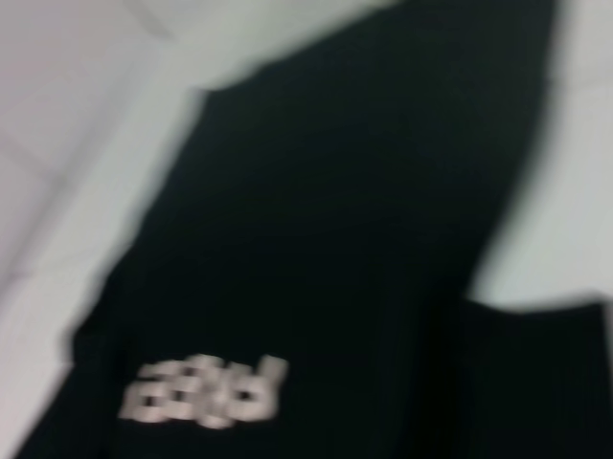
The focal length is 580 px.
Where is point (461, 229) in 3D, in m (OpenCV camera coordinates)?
(0.104, -0.001, 0.407)

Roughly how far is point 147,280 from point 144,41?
2.197 feet

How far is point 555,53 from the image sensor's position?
1.521ft

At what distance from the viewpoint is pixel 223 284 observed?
564 mm

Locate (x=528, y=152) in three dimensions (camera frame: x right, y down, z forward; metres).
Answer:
(0.153, -0.056, 0.414)

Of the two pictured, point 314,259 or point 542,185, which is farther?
point 314,259

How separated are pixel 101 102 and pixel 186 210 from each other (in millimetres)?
472

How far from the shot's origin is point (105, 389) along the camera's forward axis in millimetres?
583

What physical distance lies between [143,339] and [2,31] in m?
0.660

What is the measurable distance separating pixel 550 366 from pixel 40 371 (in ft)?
2.031

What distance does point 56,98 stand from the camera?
101.9 cm

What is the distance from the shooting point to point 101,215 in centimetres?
93.9

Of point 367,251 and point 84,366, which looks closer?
point 367,251

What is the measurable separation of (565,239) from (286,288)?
229 millimetres

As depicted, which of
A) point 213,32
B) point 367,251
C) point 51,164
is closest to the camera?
point 367,251

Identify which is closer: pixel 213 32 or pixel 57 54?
pixel 57 54

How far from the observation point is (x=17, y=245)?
94.8 cm

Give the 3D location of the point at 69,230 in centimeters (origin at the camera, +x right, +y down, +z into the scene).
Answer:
(-41.3, 0.0, 99.5)

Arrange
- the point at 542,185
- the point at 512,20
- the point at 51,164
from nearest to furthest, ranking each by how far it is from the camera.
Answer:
the point at 542,185 < the point at 512,20 < the point at 51,164

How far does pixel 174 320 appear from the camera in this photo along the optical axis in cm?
58.0

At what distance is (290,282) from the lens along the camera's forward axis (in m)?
0.496

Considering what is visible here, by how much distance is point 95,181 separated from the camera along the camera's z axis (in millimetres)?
1059

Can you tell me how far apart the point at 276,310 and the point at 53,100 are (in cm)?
73.5
